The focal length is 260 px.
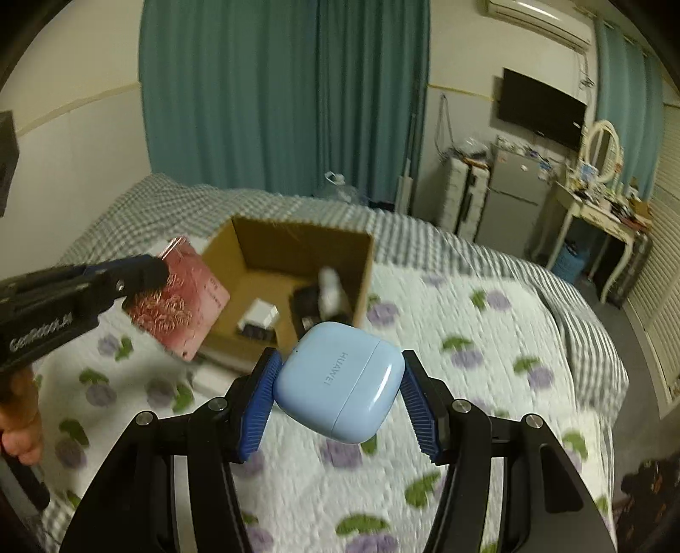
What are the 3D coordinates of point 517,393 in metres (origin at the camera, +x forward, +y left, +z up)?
(0.261, -0.229, -0.139)

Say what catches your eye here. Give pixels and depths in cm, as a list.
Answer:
- floral quilt (468,383): 29.2 cm
- box (255,247): 40.5 cm
- checked sheet (425,238): 50.3 cm
- white block (262,315): 35.7 cm
- white bottle (330,289): 35.9 cm

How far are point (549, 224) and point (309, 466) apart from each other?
222.9 cm

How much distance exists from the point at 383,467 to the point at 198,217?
62.4 centimetres

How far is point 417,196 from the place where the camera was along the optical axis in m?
2.096

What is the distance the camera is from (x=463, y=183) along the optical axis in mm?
1477

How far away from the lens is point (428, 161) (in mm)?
1869

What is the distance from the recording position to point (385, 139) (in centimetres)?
193.0

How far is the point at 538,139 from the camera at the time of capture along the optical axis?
1.314 m

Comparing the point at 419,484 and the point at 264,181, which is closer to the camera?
the point at 419,484

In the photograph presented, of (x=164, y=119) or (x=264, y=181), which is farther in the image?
(x=264, y=181)

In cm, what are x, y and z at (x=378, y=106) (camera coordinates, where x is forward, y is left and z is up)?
(175.9, -31.2, 146.1)

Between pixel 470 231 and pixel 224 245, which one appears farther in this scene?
pixel 470 231

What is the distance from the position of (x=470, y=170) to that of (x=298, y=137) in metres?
1.314

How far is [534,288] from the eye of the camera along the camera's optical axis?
1.337 ft

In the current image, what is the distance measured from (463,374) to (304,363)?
28.0cm

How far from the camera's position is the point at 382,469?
0.223 metres

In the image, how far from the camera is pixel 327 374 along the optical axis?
0.098 m
